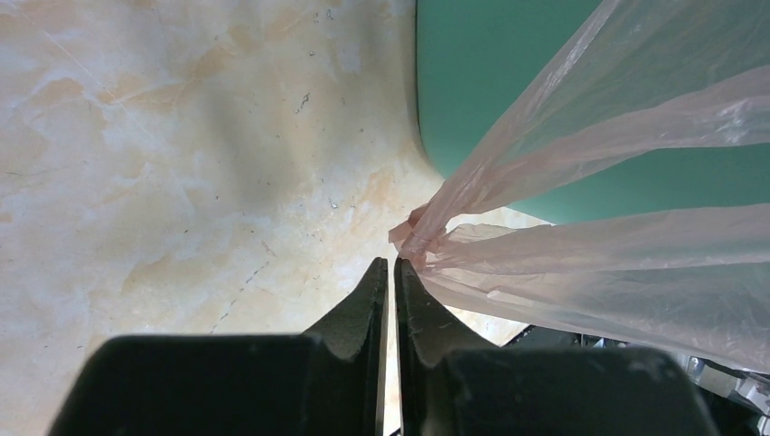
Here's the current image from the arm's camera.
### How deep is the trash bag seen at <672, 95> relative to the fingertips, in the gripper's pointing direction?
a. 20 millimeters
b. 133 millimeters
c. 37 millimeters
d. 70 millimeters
c

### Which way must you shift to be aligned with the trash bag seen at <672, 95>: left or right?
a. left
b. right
b

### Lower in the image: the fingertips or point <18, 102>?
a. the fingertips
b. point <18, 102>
a

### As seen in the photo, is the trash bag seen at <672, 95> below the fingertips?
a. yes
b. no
b

